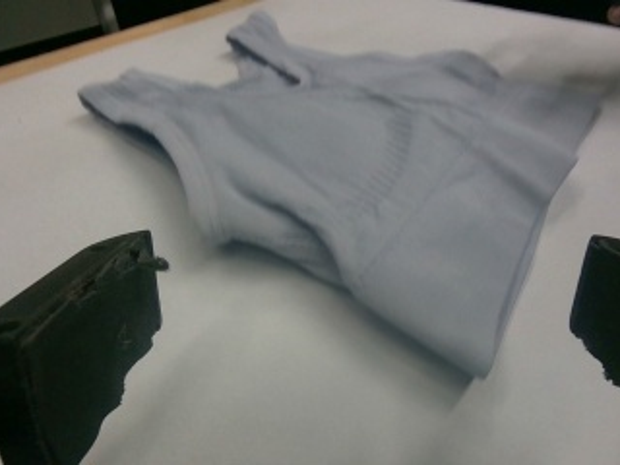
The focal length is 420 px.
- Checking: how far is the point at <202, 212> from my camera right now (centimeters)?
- Approx. 19.4cm
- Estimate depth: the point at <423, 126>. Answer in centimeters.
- Approx. 23.9cm
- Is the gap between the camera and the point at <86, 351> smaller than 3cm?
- No
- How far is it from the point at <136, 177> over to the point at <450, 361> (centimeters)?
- Approx. 21.6cm
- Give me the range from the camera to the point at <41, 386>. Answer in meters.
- Approx. 0.060m
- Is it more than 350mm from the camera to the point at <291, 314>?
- No
